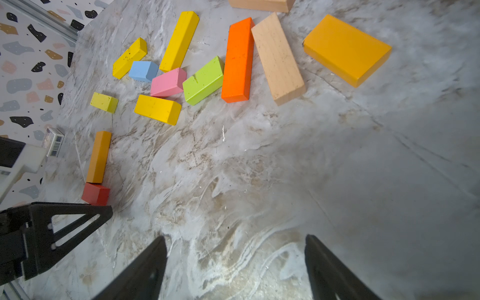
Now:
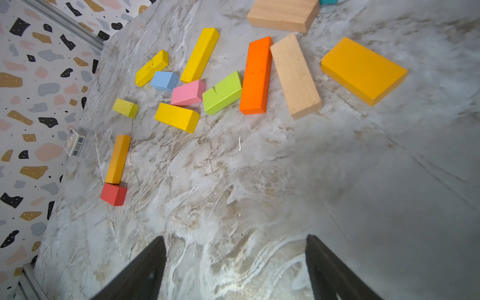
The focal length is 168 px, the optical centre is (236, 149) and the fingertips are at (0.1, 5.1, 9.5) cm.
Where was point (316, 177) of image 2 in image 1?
[301, 164]
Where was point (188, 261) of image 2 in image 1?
[175, 258]
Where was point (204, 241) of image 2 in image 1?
[191, 237]
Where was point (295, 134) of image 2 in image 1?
[279, 121]
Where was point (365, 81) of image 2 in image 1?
[348, 61]
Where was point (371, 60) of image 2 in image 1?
[355, 38]
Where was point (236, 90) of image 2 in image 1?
[217, 77]
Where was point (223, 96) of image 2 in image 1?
[204, 84]
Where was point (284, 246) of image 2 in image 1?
[271, 237]
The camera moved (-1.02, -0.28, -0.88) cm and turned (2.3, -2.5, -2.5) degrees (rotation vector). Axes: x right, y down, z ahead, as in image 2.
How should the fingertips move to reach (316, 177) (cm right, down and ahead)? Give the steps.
Match in image 1: (301, 164)
Lens distortion: small
Without the rotation = (301, 164) rotated by (-2.3, 2.5, 2.5) degrees = (309, 174)
Parallax in x = 309 - 316 = -7 px, too small to triangulate
Depth by eye ≈ 15.4 cm
Right of the camera ≈ 7.3 cm
Down from the camera ≈ 2.4 cm
Offset = (right, down, depth) - fingertips = (7.3, 2.4, 15.4) - (0.1, 5.1, 9.5) = (7.2, -2.7, 5.9) cm
Between the fingers? no
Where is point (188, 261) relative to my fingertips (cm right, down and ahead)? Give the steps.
Match in image 1: (175, 258)
Lens distortion: small
Without the rotation = (175, 258) rotated by (-2.3, 2.5, 2.5) degrees = (177, 263)
Parallax in x = 177 - 188 = -11 px
Pixels from centre = 177 - 236 = -59 px
Depth = (focal length × move right - pixels from centre × move ahead) / parallax = (168 × (-1.02) - (-59) × (-0.88)) / (-11) = (-171.36 - 51.92) / (-11) = -223.28 / (-11) = 20.3 cm
Right of the camera ≈ -5.7 cm
Down from the camera ≈ 12.7 cm
Offset = (right, down, depth) - fingertips = (-5.7, 12.7, 20.3) - (0.1, 5.1, 9.5) = (-5.8, 7.6, 10.8) cm
Between the fingers? no
